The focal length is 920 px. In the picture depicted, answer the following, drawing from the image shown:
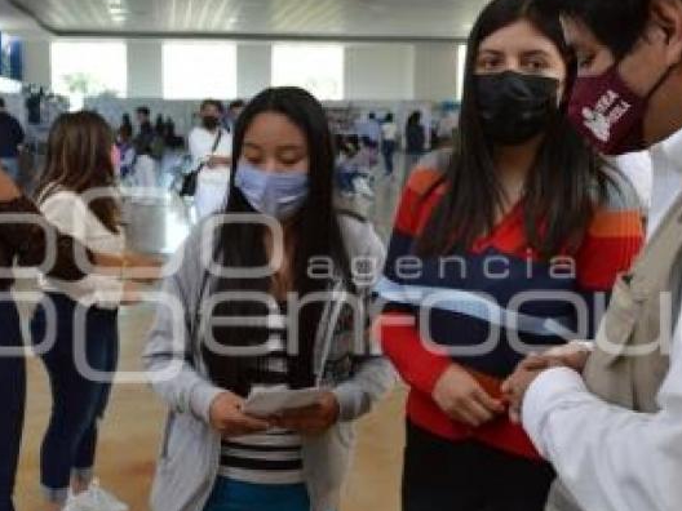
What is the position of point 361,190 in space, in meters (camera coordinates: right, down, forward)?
(0.27, -0.89, 12.68)

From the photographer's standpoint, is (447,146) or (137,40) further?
(137,40)

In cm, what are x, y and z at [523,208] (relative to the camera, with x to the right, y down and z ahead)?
(31, -8, 155)

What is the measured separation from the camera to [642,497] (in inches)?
32.2

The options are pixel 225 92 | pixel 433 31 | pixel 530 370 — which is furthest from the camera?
pixel 225 92

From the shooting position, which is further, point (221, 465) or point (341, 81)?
point (341, 81)

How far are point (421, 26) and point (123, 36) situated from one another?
9.19m

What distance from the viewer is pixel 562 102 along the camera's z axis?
5.14 ft

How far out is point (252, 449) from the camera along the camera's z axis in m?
1.70

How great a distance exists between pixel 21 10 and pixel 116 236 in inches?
784

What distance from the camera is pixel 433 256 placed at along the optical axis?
5.19 ft

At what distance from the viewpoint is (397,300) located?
65.0 inches

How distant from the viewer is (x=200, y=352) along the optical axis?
175cm

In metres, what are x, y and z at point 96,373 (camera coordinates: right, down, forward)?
(-0.79, 0.38, 2.96)

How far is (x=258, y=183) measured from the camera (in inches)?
69.0

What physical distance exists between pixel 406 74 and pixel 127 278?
29.8 m

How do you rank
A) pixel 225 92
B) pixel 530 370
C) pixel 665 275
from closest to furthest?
pixel 665 275, pixel 530 370, pixel 225 92

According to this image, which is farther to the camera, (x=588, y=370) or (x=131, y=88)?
(x=131, y=88)

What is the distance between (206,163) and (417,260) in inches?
215

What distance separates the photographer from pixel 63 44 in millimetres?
30879

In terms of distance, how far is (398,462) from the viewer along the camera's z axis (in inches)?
147

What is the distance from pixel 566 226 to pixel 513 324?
182 mm

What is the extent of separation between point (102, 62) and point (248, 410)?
31847 mm
